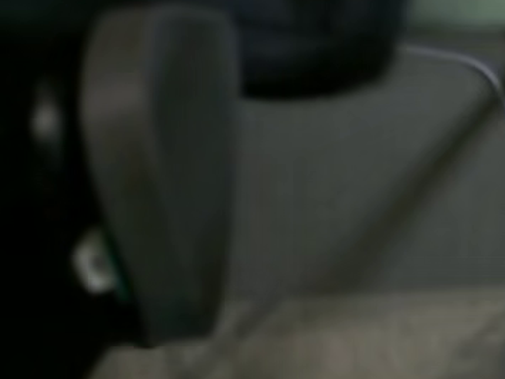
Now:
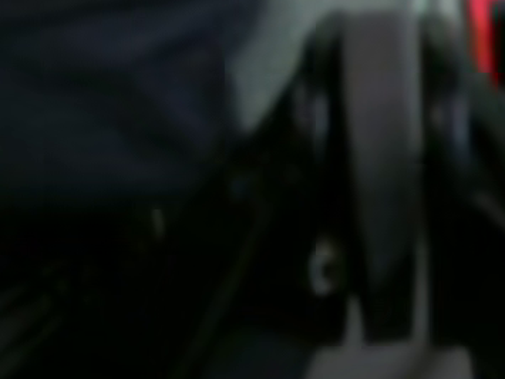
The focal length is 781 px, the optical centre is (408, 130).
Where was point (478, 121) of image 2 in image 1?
on the gripper
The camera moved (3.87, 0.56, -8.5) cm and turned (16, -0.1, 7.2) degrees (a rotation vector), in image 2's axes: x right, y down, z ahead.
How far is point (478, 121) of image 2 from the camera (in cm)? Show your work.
Same point in image 1: it moves with the camera, so can't triangulate
Estimated depth ≈ 9.2 cm
